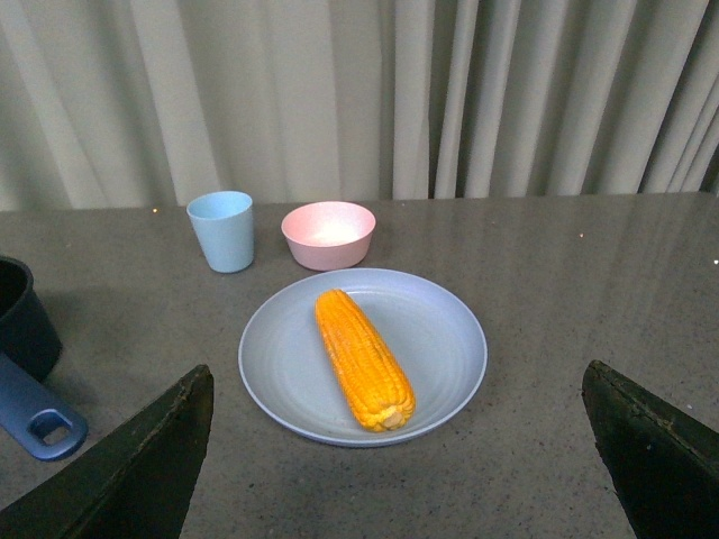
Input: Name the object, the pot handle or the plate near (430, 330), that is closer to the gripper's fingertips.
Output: The pot handle.
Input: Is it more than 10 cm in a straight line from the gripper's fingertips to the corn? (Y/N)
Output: Y.
